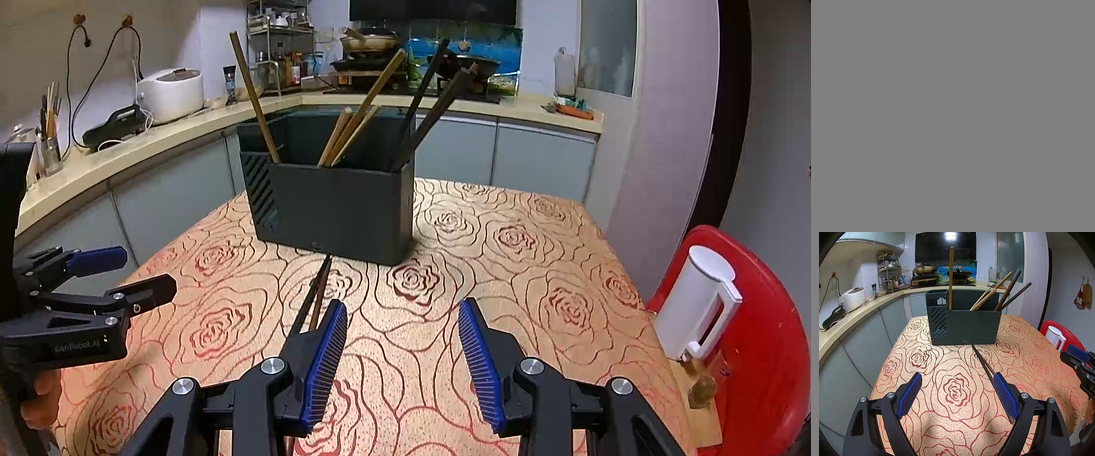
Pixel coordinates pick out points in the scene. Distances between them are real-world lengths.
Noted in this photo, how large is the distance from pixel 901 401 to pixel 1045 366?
1.215 feet

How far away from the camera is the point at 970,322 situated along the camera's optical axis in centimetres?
28.7

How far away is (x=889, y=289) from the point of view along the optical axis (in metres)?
0.978

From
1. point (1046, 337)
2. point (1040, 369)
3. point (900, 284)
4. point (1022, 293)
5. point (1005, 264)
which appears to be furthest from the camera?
point (900, 284)

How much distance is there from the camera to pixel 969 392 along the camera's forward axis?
20.4 cm

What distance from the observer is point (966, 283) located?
1.178 m

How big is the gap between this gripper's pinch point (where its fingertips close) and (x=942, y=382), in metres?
0.109

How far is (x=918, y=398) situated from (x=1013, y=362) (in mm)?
257

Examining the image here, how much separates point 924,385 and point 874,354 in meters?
0.626

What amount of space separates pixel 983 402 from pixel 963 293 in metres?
0.278

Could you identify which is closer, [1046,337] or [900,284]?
[1046,337]

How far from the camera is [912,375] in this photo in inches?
9.31

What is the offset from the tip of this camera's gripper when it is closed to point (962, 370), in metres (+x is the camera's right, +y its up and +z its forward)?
(0.015, -0.024, 0.123)

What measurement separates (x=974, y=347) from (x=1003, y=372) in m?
0.117

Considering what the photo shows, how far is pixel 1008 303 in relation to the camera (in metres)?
0.251

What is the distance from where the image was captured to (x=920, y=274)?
3.350 feet

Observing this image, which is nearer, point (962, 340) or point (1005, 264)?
point (962, 340)

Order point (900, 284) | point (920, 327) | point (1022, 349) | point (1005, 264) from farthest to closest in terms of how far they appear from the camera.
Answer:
point (900, 284) > point (1005, 264) > point (920, 327) > point (1022, 349)

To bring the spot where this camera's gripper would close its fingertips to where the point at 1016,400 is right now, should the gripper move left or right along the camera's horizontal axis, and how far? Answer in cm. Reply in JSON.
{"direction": "right", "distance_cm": 4.7}

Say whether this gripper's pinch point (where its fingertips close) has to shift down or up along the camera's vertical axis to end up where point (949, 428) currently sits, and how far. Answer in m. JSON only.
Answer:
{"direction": "down", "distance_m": 0.107}

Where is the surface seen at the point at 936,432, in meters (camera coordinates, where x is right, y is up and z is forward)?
(-0.034, -0.148, 0.135)

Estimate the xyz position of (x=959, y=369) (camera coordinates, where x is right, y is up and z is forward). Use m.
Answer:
(0.006, -0.057, 0.254)

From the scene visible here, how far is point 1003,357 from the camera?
0.937 ft

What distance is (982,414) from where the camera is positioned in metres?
0.163

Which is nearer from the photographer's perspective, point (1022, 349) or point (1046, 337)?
point (1022, 349)

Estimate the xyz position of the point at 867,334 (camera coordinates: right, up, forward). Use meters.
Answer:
(-0.577, 0.074, 0.508)

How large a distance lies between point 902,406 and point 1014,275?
127.4 cm
